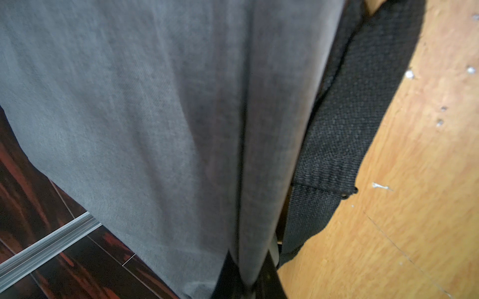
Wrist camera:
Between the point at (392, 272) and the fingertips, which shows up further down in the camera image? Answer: The point at (392, 272).
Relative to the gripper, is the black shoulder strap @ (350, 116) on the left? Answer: No.
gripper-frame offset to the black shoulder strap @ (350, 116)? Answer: 4.7 cm right; 6.7 cm up; 0.9 cm forward.
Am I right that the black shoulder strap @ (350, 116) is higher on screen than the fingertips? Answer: Yes.
